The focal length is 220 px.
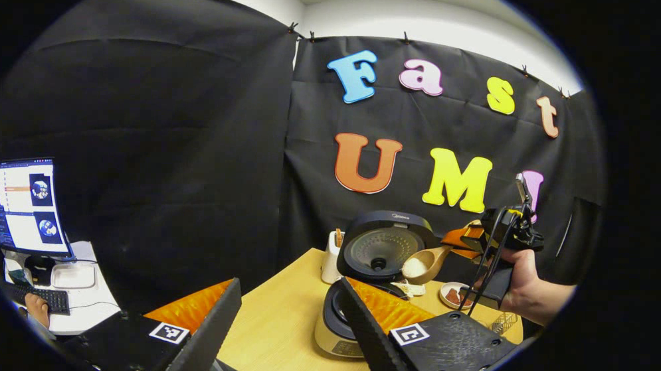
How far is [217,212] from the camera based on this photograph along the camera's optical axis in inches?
31.12

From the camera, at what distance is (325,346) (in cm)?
33.7

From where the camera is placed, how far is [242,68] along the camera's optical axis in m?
0.74

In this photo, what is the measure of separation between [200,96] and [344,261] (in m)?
0.81

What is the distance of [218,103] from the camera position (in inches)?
27.47

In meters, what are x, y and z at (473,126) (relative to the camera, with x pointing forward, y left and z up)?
(0.817, -0.704, 0.322)

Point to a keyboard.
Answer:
(59,302)

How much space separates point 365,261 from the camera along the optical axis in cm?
50.1

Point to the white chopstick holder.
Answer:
(331, 257)

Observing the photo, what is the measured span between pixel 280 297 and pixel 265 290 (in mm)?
56

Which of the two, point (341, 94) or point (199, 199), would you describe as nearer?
point (199, 199)

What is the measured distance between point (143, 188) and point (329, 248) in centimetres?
70.4

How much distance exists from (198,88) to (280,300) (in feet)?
2.94

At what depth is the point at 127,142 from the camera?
0.43 m

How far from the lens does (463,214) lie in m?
0.86

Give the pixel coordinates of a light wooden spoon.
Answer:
(424, 263)

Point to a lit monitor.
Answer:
[22, 206]

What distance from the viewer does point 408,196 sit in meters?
0.94

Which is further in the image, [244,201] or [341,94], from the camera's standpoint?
[341,94]

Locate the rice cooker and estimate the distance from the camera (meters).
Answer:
(331, 332), 0.328 meters

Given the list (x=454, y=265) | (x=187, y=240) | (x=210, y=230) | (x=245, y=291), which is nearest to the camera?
(x=187, y=240)

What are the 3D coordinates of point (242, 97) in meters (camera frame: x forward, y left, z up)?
(0.787, 0.363, 0.438)
